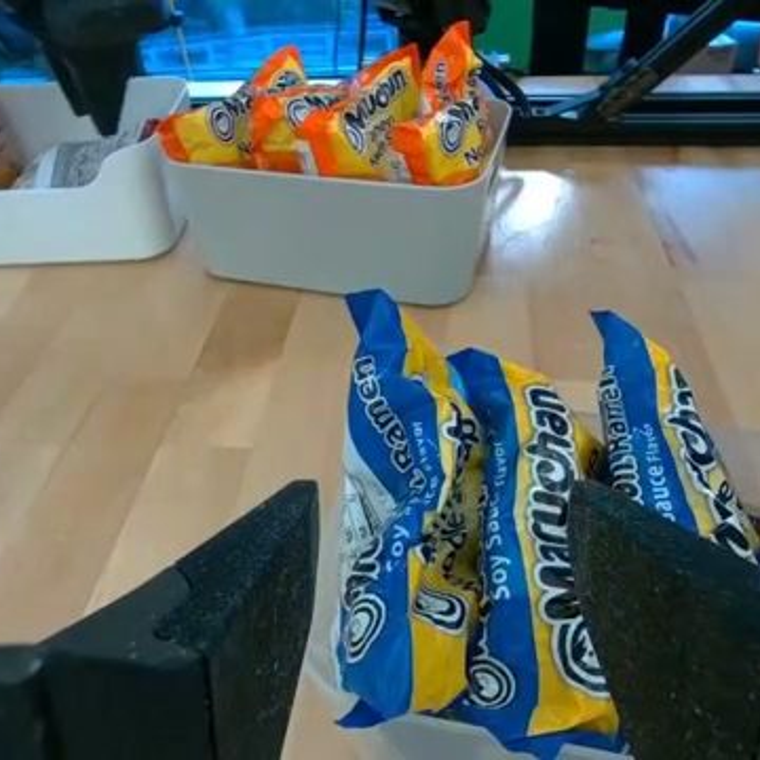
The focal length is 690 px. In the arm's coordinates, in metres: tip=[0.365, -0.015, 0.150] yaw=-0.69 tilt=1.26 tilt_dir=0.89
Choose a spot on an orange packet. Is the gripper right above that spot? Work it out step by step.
Orange packet: pixel (205, 134)
Spot straight below the gripper: (432, 692)
Error right in the image ≈ -0.113 m
Error up in the image ≈ 0.328 m
Image right, in the arm's axes = (cos(yaw), sin(yaw)) = (cos(-0.69), sin(-0.69)) = (0.771, -0.637)
Image up, in the arm's axes = (-sin(yaw), cos(yaw)) = (0.637, 0.771)
Move = error right × image right + error up × image up = -0.113 × (0.771, -0.637) + 0.328 × (0.637, 0.771) = (0.122, 0.325) m
New position = tip + move = (0.365, -0.015) + (0.122, 0.325) = (0.487, 0.310) m
Length of the move = √(0.122² + 0.325²) = 0.347 m
Lined up (within 0.02 m)? 0.347 ≥ 0.02, so no
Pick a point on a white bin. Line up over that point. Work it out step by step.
White bin: pixel (106, 220)
Spot straight below the gripper: (432, 692)
Error right in the image ≈ -0.188 m
Error up in the image ≈ 0.334 m
Image right, in the arm's axes = (cos(yaw), sin(yaw)) = (cos(-0.69), sin(-0.69)) = (0.771, -0.637)
Image up, in the arm's axes = (-sin(yaw), cos(yaw)) = (0.637, 0.771)
Move = error right × image right + error up × image up = -0.188 × (0.771, -0.637) + 0.334 × (0.637, 0.771) = (0.068, 0.377) m
New position = tip + move = (0.365, -0.015) + (0.068, 0.377) = (0.433, 0.362) m
Length of the move = √(0.068² + 0.377²) = 0.383 m
Lined up before moving (within 0.02 m)? 0.383 ≥ 0.02, so no
